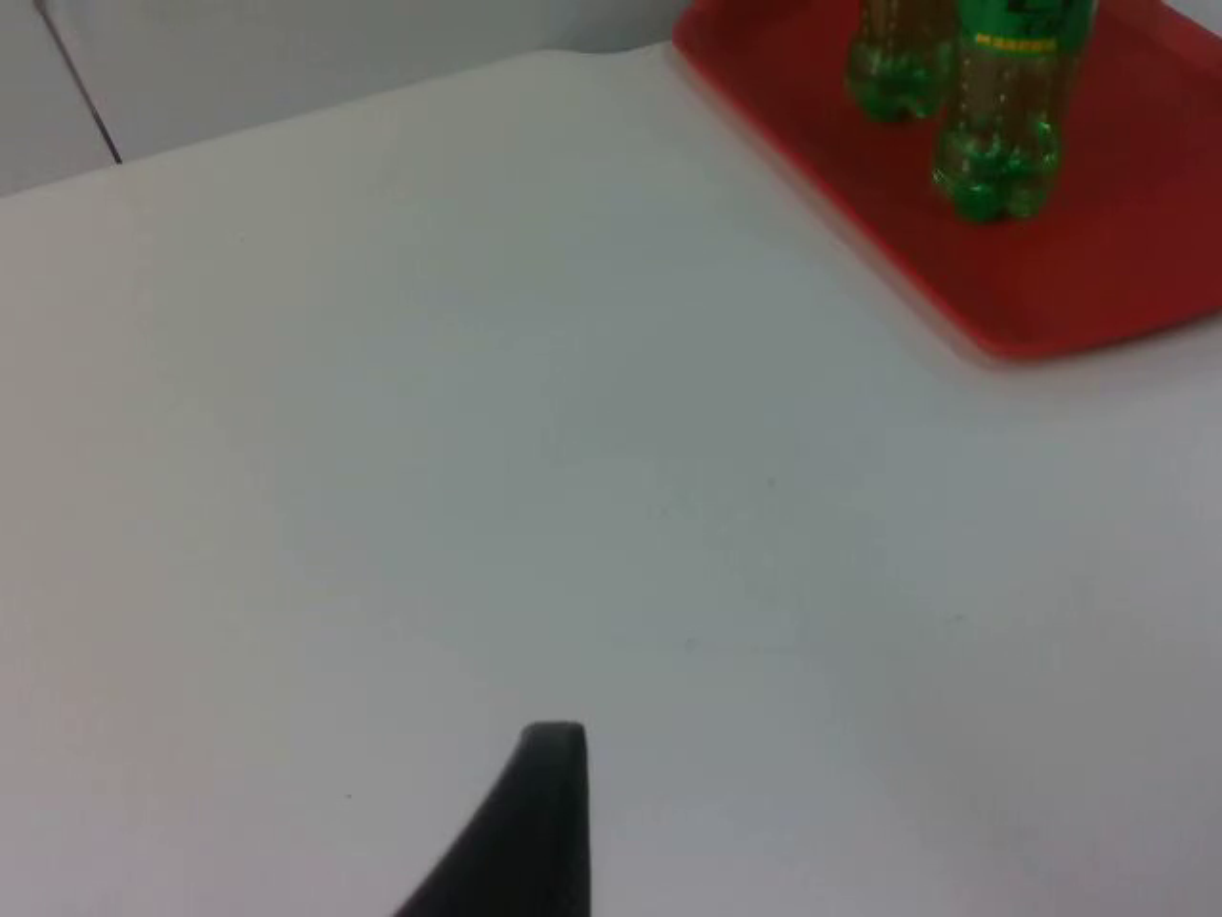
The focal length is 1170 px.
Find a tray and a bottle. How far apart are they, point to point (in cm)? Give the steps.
Tray: at (1070, 308), depth ≈ 54.9 cm
Bottle: at (993, 134), depth ≈ 56.9 cm
Difference across the image ≈ 9.2 cm
Depth difference = 56.9 − 54.9 = 2.0 cm
Straight-line distance = √(difference across the image² + depth difference²) = √(9.2² + 2.0²) = 9.4 cm
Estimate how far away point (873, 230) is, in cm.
58.5
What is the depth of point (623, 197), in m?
0.639
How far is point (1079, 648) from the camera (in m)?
0.437
